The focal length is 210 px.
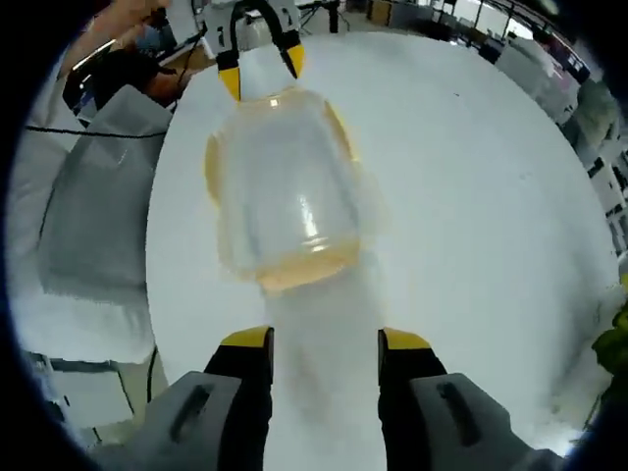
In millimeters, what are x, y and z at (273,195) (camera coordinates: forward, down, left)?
(218, -47, 52)

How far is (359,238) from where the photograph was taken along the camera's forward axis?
19.5 centimetres

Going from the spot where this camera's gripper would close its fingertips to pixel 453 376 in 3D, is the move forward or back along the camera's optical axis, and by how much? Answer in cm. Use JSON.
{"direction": "back", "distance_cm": 7.5}

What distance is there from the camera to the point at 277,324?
6.85 inches

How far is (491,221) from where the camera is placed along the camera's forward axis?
0.189m

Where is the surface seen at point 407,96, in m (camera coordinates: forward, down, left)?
(0.272, -0.244, -0.147)

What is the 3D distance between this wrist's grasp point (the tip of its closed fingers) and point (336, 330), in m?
0.048

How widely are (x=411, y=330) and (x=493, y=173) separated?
0.247 meters

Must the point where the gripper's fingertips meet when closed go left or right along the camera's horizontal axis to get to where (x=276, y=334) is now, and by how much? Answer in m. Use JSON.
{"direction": "left", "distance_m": 0.052}

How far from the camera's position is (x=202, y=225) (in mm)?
215

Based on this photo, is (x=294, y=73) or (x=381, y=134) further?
(x=381, y=134)

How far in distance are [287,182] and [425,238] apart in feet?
0.517

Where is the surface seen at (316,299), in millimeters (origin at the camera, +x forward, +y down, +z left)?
(179, 54, 5)

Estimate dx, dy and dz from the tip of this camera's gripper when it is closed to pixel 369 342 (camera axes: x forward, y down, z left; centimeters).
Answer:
(3.5, 3.6, -3.1)

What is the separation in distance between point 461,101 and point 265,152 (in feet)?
1.267

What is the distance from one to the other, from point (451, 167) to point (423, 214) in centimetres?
9.1

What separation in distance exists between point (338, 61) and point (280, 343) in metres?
0.521

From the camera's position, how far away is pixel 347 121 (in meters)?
0.252

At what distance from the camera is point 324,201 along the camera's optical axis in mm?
211

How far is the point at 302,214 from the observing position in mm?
208

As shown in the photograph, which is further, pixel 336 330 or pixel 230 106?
pixel 230 106

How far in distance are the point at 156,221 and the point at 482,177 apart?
45.5 cm

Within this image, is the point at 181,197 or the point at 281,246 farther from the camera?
the point at 181,197

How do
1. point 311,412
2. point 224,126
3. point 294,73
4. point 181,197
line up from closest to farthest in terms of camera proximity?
point 311,412
point 294,73
point 181,197
point 224,126

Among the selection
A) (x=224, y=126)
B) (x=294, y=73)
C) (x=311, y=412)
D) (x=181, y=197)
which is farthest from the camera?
(x=224, y=126)

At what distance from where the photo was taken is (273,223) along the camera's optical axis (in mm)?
207

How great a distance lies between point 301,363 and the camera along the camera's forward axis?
16.0cm
